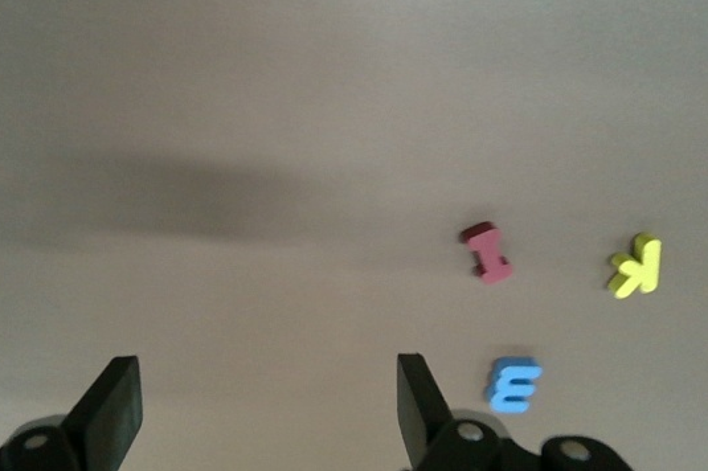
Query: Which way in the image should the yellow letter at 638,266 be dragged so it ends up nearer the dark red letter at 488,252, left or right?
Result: left
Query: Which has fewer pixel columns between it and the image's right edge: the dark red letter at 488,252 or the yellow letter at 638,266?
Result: the yellow letter
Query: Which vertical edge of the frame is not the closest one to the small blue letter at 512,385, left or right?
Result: left
